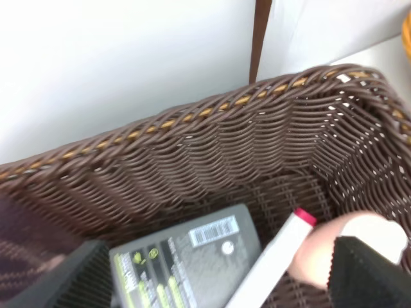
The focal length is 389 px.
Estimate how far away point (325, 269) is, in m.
0.202
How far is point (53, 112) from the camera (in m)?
0.290
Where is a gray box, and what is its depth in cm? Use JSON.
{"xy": [187, 263], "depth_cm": 25.5}
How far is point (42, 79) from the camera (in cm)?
25.3
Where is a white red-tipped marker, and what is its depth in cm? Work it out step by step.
Location: (273, 259)
Edge pixels: (260, 256), (284, 272)
Size in the image = √((284 - 260)² + (272 - 256)²) = 29 px
True size ≈ 1.7 cm
Depth = focal length × true size / size in the image = 389 × 1.7 / 29 = 22.8 cm
